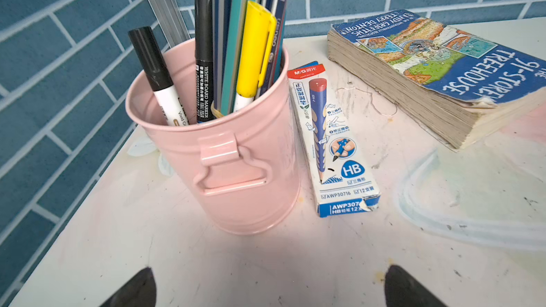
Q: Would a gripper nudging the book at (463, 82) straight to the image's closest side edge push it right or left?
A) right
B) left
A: A
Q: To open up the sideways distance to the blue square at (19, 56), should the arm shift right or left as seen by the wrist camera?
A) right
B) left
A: A
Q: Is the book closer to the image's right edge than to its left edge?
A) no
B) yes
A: B
